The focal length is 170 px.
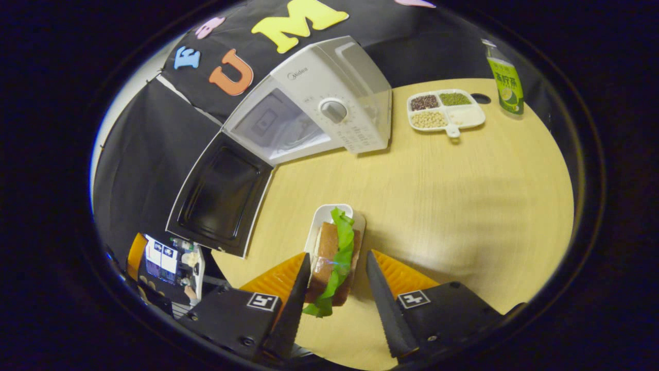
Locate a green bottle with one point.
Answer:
(504,77)

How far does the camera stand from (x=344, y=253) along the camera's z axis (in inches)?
4.79

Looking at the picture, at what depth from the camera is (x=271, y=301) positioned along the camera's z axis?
60 millimetres

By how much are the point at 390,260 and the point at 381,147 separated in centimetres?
22.3

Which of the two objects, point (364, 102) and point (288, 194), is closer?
point (364, 102)

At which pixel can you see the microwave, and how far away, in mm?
[330,103], 212 mm

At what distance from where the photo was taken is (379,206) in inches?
9.75

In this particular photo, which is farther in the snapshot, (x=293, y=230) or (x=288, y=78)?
(x=293, y=230)

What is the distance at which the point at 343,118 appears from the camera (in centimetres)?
23.4

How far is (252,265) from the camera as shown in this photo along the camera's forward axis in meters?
0.348

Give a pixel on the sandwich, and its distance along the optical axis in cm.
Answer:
[334, 247], 12.8 cm

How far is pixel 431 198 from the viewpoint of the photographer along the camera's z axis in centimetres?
20.3

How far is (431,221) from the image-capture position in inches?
7.36

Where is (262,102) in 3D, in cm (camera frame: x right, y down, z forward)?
(-14.6, -20.5, 27.7)

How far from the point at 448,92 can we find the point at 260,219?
0.608m

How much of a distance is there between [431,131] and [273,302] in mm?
346

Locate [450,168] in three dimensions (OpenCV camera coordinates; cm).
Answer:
(18.0, -3.8, 20.4)

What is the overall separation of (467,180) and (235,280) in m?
0.610

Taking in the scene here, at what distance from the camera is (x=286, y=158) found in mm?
461

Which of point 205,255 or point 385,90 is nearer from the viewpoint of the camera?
point 385,90

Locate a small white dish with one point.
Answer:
(330, 207)
